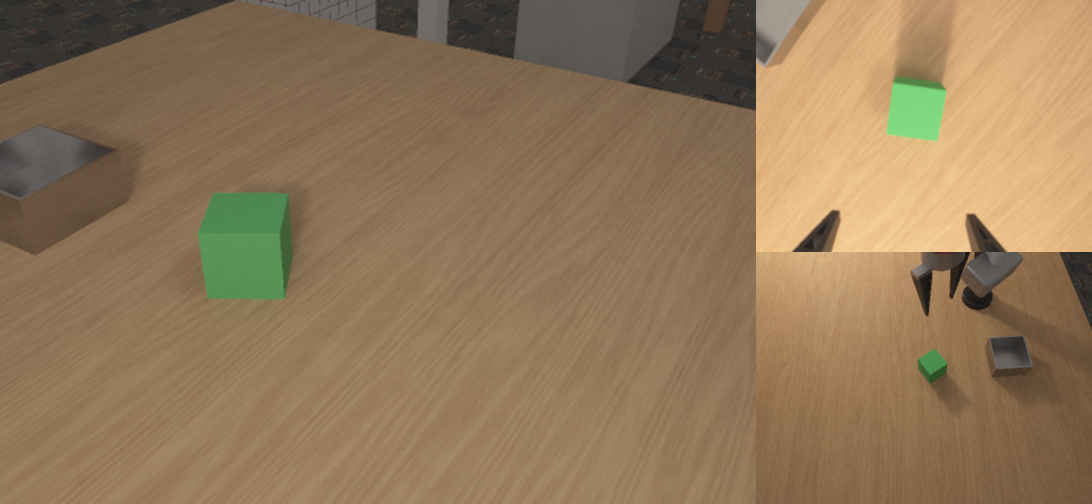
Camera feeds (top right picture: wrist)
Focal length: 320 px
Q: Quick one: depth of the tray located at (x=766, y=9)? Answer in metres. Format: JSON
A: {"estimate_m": 0.313}
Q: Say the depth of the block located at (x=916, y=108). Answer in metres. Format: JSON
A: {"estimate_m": 0.305}
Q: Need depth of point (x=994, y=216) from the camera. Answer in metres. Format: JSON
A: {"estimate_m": 0.406}
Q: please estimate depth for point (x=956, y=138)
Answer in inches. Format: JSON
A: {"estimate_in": 14.6}
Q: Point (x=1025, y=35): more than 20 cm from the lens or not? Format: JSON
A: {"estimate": true}
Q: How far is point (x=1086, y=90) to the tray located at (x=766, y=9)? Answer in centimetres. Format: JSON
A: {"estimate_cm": 40.0}
